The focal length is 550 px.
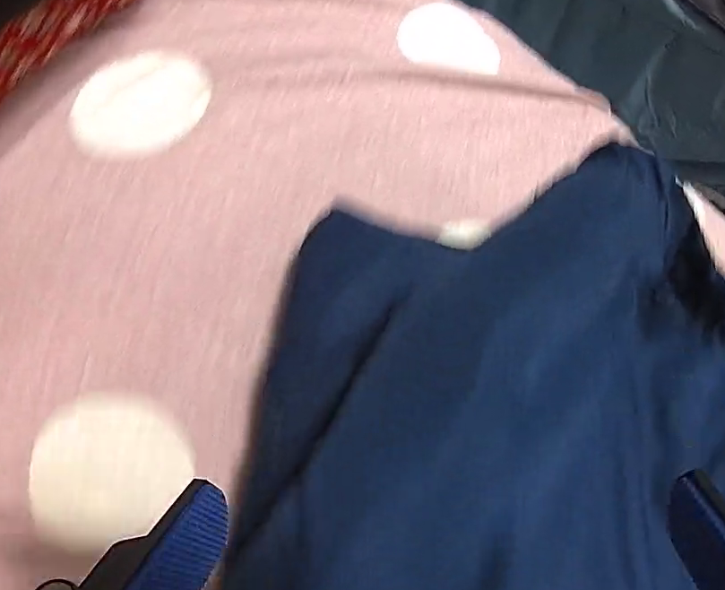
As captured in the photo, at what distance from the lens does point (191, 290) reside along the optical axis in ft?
0.811

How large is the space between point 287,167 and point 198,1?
5.46 inches

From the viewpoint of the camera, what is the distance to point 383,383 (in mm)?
212

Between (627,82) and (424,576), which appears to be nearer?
(424,576)

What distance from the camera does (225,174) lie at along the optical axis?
27.0 cm

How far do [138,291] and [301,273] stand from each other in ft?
0.255

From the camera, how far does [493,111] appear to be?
340 mm

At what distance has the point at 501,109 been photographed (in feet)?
1.127

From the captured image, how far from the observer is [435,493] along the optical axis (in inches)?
7.72

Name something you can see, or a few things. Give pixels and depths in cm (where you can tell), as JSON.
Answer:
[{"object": "navy garment", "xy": [540, 479]}, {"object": "pink polka-dot cover", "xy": [93, 273], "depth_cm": 23.6}]

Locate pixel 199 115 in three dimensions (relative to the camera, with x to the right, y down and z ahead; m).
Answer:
(-0.090, -0.096, 0.276)

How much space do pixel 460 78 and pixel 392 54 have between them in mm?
48

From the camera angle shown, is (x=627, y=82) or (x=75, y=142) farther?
(x=627, y=82)

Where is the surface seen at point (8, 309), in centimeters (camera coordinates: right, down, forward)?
(-16.9, 0.5, 22.0)

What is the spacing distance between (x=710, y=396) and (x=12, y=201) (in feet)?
1.265

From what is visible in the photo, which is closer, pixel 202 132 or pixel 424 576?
pixel 424 576

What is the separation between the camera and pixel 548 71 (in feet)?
1.243

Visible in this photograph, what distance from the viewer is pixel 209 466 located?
0.741ft
